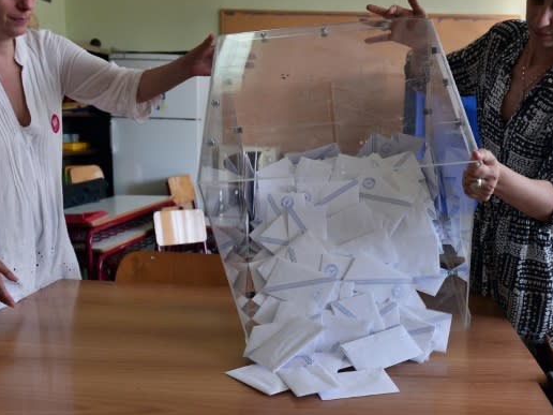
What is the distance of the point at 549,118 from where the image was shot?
93 cm

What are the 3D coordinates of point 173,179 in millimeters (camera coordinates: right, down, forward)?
(-736, -200, 4046)

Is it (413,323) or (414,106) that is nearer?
(413,323)

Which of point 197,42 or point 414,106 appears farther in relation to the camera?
point 197,42

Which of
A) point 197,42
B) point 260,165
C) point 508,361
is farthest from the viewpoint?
point 197,42

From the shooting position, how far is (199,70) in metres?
1.24

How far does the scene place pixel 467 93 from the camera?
4.07ft

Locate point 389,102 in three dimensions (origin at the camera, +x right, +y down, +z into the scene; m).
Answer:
(0.24, -0.22, 1.14)

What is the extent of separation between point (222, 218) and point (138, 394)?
10.9 inches

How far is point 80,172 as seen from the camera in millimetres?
3341

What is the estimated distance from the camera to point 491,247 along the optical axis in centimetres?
102

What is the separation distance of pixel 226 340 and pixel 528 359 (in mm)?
495

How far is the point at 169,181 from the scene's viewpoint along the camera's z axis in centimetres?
402

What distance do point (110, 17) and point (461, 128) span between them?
4.05 metres

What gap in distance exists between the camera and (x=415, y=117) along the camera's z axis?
1066mm

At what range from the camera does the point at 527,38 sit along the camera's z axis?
107cm

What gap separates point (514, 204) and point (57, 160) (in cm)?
98

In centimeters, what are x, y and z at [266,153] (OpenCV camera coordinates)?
(-2, -10, 104)

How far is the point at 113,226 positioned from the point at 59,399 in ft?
7.73

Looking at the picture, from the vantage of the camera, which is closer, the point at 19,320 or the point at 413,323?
the point at 413,323

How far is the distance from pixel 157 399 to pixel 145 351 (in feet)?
0.55

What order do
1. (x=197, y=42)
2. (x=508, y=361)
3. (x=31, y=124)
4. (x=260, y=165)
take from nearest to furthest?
(x=508, y=361), (x=260, y=165), (x=31, y=124), (x=197, y=42)

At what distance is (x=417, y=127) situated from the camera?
104 cm
